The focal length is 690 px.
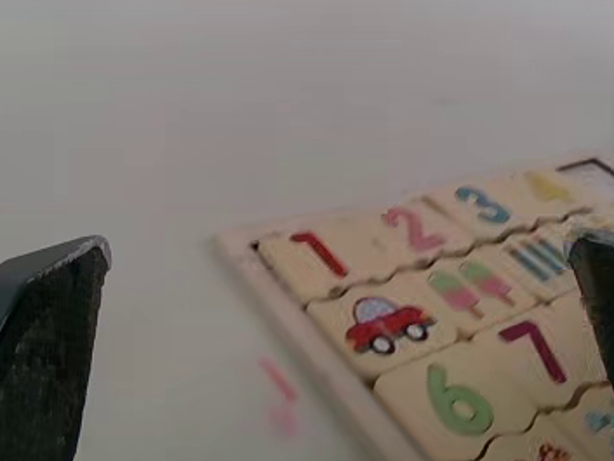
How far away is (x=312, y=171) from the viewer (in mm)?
249

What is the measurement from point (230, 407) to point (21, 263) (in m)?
0.09

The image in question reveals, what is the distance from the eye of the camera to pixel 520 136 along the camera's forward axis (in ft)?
1.04

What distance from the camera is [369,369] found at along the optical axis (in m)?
0.18

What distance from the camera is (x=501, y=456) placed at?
0.17 m

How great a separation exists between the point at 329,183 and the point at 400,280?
0.171 ft

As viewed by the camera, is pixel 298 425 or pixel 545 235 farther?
pixel 545 235

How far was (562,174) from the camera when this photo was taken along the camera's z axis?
0.30 m

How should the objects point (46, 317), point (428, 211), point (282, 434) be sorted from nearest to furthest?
point (46, 317)
point (282, 434)
point (428, 211)

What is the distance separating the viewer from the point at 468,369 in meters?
0.19

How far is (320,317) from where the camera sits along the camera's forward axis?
0.19 meters

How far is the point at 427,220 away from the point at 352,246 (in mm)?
36

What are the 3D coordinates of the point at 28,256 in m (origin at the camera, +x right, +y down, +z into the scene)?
(-0.033, 0.003, 0.082)

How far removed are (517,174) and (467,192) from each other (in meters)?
0.04

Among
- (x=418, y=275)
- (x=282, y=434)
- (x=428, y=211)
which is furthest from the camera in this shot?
(x=428, y=211)

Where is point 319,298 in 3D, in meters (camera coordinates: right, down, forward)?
(0.003, 0.019, 0.194)

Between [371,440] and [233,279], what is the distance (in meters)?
0.06

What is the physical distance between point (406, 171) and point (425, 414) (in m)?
0.12

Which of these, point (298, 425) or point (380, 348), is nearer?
point (298, 425)

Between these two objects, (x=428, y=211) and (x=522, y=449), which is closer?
(x=522, y=449)

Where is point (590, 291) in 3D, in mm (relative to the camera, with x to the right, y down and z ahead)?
(40, 8, 99)

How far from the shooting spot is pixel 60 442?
8.0 centimetres

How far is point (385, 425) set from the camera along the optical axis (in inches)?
6.60
